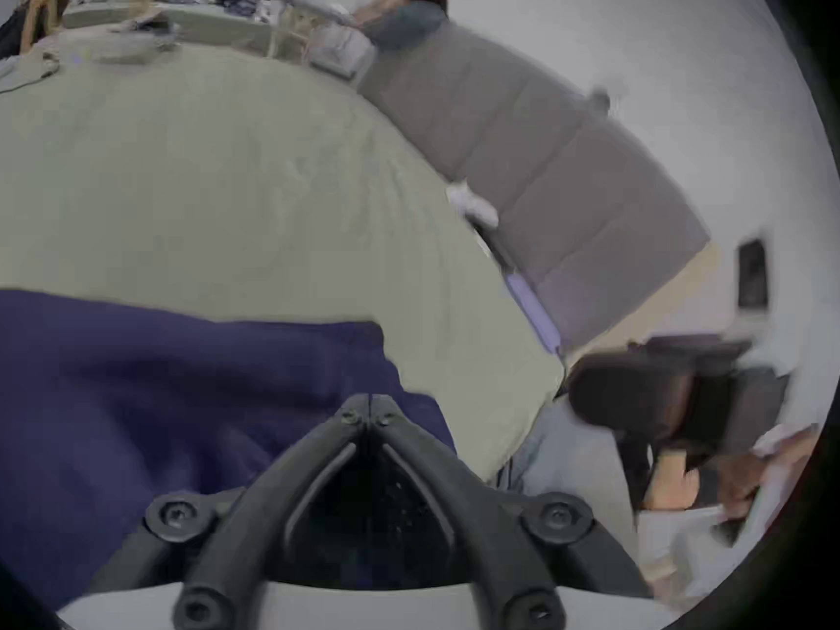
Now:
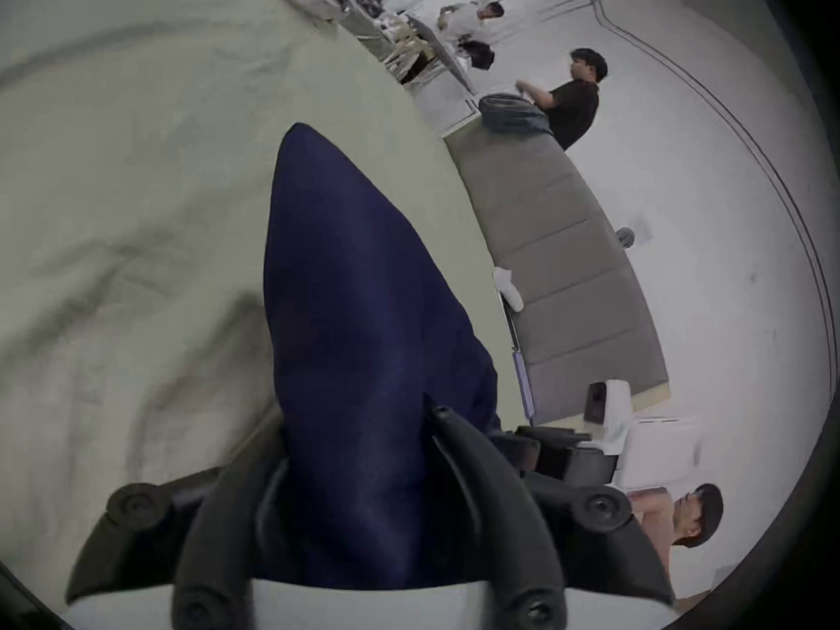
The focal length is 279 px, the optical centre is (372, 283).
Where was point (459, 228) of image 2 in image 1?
[370, 164]
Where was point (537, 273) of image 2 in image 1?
[499, 171]
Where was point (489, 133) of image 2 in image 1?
[393, 53]
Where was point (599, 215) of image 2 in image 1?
[540, 74]
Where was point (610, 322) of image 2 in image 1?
[610, 191]
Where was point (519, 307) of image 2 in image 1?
[495, 222]
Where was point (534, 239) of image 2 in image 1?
[480, 136]
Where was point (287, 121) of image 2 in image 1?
[67, 184]
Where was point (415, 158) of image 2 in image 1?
[281, 119]
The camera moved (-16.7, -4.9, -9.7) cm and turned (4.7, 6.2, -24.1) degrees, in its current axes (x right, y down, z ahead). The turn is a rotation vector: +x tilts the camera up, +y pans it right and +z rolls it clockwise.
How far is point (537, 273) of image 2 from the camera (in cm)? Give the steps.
Same point in image 1: (499, 171)
Lens distortion: too large to triangulate
Depth ≈ 67.2 cm
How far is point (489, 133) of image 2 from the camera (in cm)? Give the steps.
Same point in image 1: (393, 53)
Lens distortion: too large to triangulate
Depth ≈ 89.7 cm
